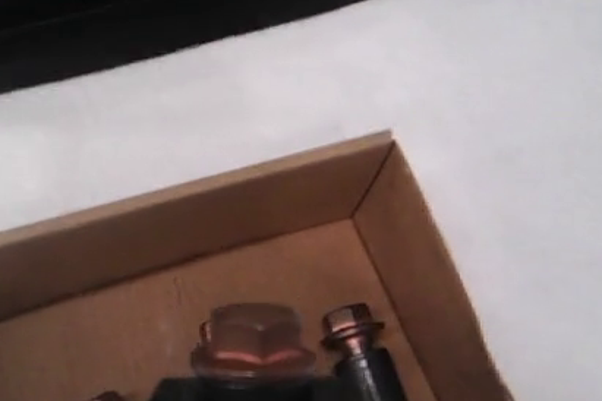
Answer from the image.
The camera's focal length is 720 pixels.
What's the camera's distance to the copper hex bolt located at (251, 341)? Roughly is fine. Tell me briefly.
Its depth is about 11 cm.
